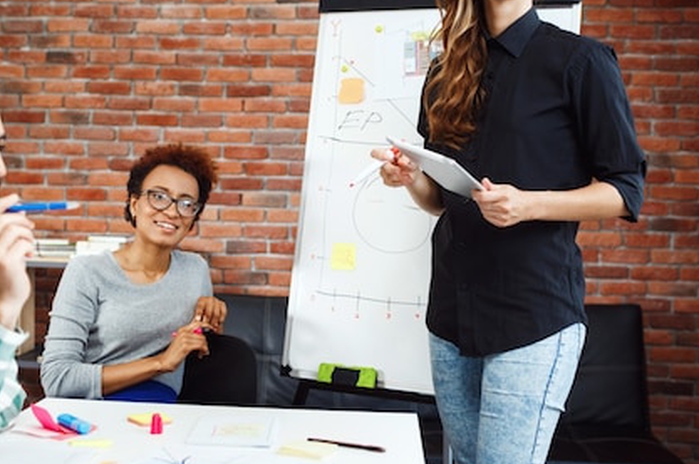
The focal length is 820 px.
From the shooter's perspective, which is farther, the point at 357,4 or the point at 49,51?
the point at 49,51

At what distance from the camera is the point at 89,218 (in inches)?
139

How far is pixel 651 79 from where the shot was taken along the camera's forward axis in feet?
11.5

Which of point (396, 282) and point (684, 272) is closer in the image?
point (396, 282)

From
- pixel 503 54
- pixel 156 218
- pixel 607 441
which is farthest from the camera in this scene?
pixel 607 441

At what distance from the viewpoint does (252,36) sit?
3.51m

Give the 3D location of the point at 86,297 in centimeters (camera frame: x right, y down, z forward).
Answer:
(-67, 17, 205)

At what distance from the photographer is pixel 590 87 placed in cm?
157

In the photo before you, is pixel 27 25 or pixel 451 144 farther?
pixel 27 25

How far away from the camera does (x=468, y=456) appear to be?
1759 millimetres

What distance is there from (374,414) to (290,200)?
199cm

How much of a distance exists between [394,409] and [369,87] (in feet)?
4.66

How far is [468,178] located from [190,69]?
2.30 metres

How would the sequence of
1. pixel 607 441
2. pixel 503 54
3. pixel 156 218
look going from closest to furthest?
pixel 503 54, pixel 156 218, pixel 607 441

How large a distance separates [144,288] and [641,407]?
6.76 feet

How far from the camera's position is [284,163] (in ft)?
11.6

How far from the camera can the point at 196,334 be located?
6.59 ft

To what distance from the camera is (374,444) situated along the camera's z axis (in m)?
1.43

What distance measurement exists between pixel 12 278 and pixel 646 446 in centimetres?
249

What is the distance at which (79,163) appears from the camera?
354 cm

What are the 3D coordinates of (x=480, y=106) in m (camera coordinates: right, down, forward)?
(0.27, -0.26, 1.70)

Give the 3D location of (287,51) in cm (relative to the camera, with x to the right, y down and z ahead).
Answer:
(-27, -78, 352)

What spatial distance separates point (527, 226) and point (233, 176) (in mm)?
2106
